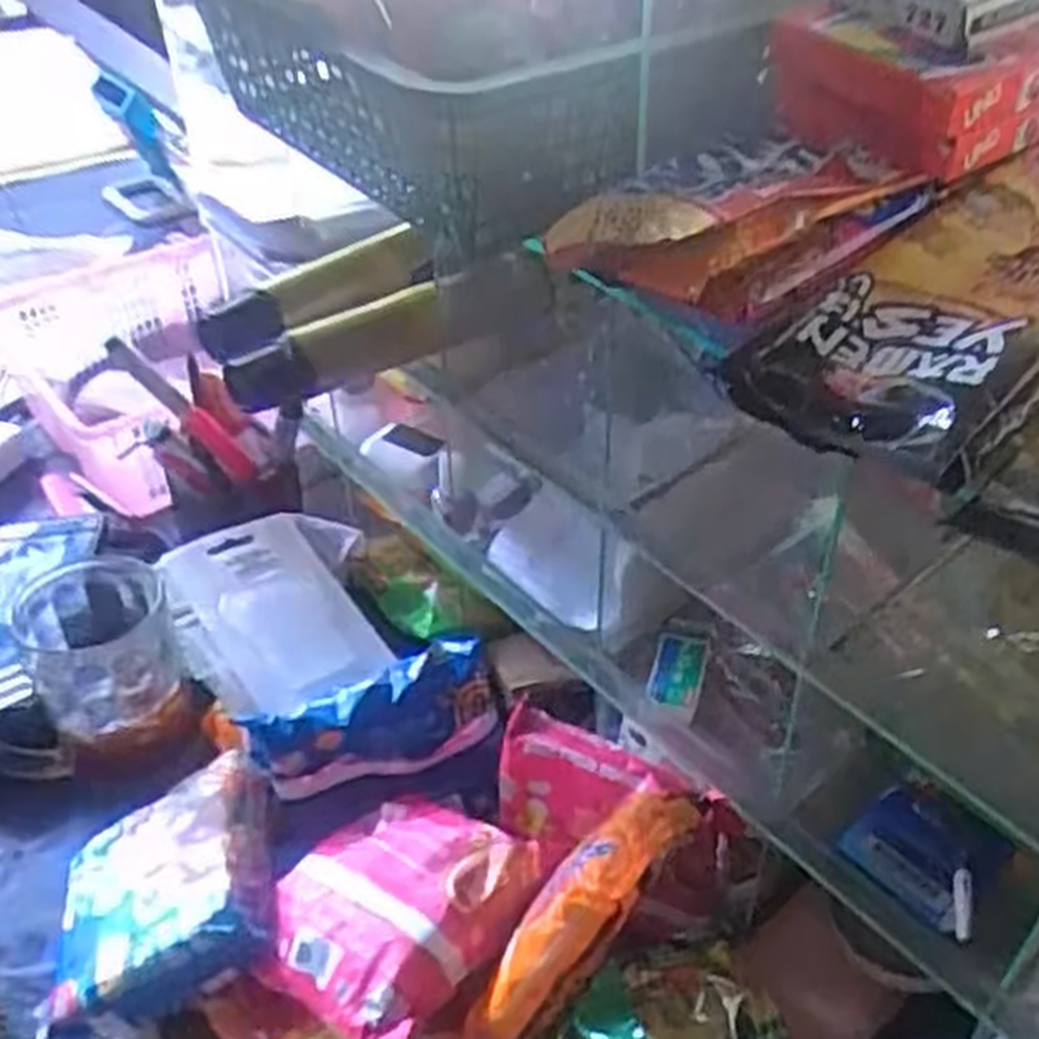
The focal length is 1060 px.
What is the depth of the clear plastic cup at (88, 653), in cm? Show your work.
Opposite edges: (70, 564), (121, 748)
Actual size ≈ 11.4 cm
Size in the image = √((121 - 70)² + (748 - 564)²) = 191 px
Depth = focal length · actual size / size in the image = 1060 · 11.4 / 191 = 63.3 cm
